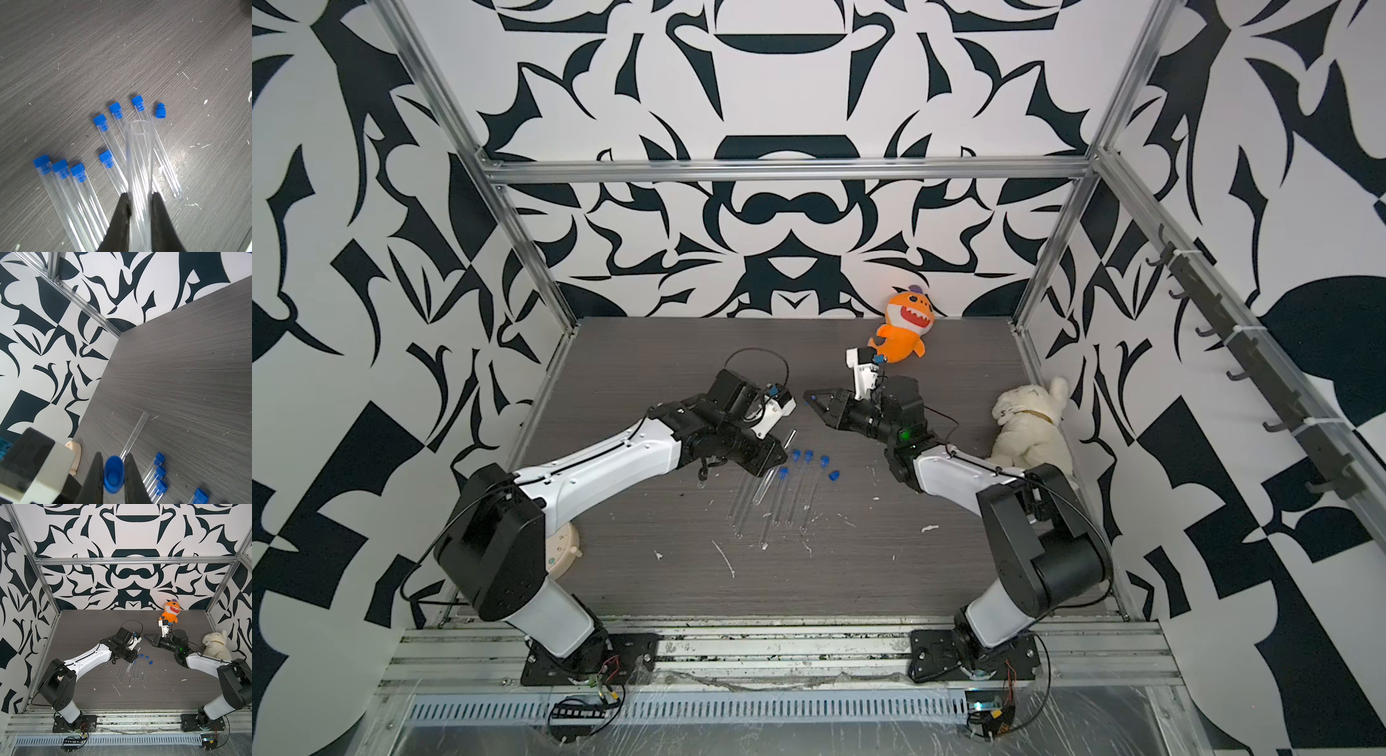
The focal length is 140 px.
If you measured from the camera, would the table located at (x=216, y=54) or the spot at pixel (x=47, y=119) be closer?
The spot at pixel (x=47, y=119)
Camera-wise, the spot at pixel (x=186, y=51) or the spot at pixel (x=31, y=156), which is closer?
The spot at pixel (x=31, y=156)
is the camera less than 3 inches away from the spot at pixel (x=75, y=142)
Nope
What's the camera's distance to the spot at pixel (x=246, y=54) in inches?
10.8 inches
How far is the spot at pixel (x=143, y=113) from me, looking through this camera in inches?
8.5 inches
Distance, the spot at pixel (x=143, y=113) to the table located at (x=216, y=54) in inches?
7.4 inches
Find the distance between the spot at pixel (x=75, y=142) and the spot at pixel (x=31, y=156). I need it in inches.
2.0 inches
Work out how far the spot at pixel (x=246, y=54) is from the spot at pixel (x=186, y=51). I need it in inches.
5.9 inches
